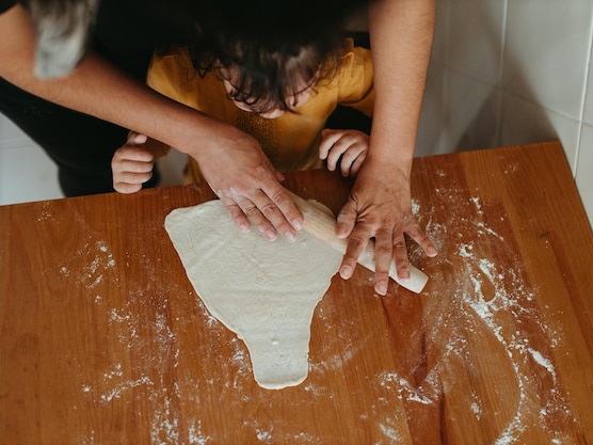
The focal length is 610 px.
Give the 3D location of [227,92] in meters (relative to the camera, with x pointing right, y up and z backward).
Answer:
(-0.11, 0.21, -0.97)

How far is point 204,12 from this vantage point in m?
0.61

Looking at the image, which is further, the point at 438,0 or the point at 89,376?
the point at 438,0

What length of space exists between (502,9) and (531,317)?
0.55m

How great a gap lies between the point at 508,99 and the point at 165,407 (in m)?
0.79

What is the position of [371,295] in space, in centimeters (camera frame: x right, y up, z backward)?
(10, -10, -86)

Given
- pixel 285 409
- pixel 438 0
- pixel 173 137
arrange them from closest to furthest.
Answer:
pixel 285 409
pixel 173 137
pixel 438 0

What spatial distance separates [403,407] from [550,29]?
0.61 metres

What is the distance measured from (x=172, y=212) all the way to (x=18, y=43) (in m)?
0.30

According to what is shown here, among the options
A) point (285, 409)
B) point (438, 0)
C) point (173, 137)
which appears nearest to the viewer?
point (285, 409)

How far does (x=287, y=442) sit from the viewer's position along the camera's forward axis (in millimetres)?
753

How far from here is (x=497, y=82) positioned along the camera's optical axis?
44.7 inches

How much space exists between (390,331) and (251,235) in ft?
0.80

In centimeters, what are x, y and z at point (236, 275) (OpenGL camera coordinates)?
(-9, -8, -87)

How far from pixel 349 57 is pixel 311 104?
0.10 m

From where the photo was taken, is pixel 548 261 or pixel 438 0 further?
pixel 438 0

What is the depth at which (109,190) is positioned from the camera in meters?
1.35

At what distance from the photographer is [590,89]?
89cm

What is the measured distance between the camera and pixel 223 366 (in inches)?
31.4

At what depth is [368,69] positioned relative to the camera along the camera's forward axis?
1.06 metres

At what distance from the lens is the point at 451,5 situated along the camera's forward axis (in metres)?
1.26

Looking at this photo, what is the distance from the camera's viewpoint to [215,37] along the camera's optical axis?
657 millimetres

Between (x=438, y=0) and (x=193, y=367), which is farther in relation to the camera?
(x=438, y=0)
